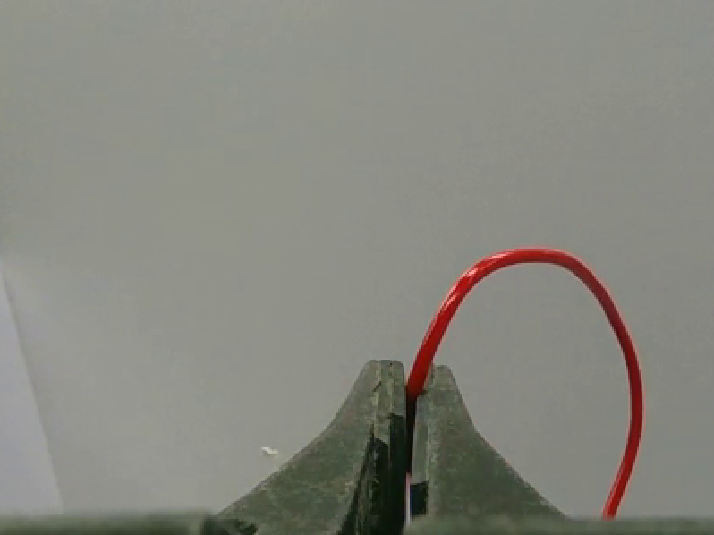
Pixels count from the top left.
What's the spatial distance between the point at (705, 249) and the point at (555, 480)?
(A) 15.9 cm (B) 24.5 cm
B
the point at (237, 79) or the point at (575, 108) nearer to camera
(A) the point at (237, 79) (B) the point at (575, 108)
B
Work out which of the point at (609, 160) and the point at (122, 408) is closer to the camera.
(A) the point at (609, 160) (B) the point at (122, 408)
A
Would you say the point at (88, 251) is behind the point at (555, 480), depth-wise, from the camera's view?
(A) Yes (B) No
A
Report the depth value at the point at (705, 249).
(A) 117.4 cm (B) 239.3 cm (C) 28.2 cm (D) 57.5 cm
D
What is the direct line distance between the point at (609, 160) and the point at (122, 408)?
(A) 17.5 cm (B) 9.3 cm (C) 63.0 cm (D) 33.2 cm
C
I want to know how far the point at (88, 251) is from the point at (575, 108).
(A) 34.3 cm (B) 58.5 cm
B
